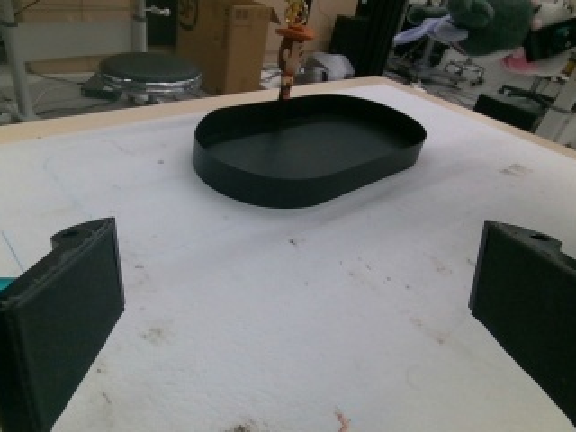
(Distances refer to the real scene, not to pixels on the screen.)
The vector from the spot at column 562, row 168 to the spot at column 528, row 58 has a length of 26.1cm.
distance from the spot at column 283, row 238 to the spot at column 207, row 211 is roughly 6.7cm
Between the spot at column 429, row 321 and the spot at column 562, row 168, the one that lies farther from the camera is the spot at column 562, row 168.
